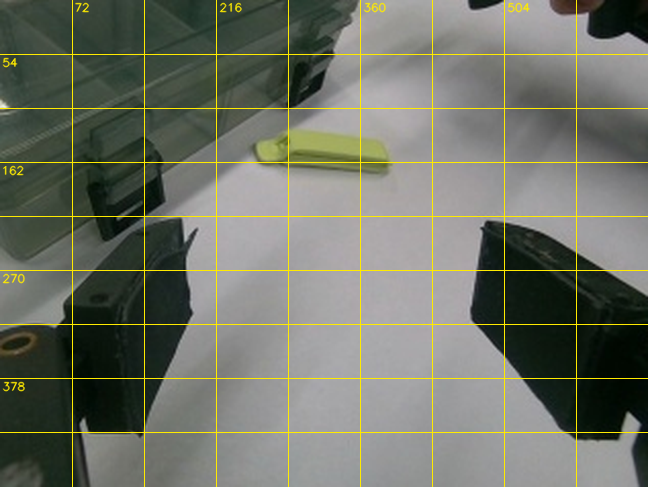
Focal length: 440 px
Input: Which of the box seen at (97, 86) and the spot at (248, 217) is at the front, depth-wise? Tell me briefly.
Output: The box seen at (97, 86) is nearer the lens.
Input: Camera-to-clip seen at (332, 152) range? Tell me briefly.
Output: I'd say 200 millimetres.
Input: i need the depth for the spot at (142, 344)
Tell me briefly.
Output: The spot at (142, 344) sits about 71 millimetres away.
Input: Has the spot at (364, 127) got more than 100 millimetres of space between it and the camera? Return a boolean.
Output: True
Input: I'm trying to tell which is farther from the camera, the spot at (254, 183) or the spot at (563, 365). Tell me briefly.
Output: The spot at (254, 183) is further.
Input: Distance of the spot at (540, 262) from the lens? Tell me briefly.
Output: 85 millimetres or so.
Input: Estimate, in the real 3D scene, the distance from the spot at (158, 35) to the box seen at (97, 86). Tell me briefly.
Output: Roughly 66 millimetres in a straight line.
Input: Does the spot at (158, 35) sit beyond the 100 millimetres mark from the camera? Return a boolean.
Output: True
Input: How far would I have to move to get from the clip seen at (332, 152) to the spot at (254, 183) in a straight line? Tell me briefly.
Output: 38 millimetres
